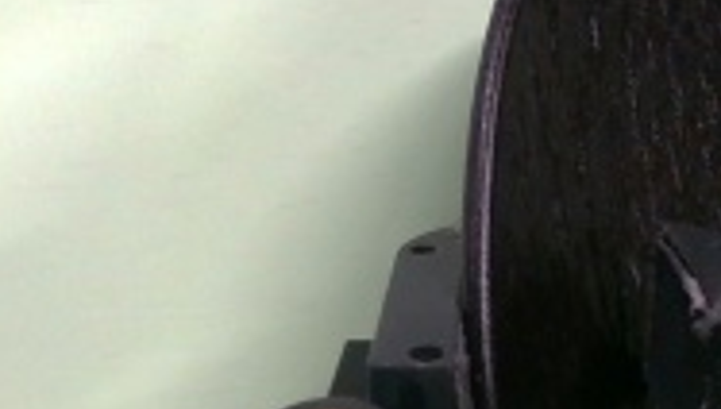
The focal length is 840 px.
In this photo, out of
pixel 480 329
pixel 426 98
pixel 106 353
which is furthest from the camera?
pixel 426 98

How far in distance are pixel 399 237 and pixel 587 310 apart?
0.178ft

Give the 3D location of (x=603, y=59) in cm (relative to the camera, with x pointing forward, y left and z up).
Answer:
(12.3, -3.6, 2.2)

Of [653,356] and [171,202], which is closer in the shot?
[653,356]

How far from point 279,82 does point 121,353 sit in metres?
0.051

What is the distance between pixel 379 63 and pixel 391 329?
0.081 m

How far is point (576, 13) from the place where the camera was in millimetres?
119

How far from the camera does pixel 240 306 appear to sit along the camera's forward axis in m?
0.136

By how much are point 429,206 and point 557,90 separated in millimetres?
45

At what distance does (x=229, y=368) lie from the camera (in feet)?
0.434

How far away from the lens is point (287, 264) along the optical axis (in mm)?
140

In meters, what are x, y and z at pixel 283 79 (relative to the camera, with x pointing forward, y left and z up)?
(0.148, 0.012, 0.021)

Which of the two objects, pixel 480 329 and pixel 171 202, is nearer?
pixel 480 329

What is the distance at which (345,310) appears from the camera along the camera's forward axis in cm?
14.0

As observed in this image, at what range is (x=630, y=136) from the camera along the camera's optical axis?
123 mm

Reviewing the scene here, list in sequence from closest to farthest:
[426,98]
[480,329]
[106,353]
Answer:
1. [480,329]
2. [106,353]
3. [426,98]

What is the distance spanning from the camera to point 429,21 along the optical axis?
16.1 centimetres

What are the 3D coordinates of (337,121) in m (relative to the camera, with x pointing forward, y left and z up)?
(0.149, 0.003, 0.014)

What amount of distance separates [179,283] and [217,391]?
0.018 m

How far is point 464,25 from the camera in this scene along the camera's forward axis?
0.163 m

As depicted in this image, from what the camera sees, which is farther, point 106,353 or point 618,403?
point 106,353

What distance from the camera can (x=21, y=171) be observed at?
0.432 ft

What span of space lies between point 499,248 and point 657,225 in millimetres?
42
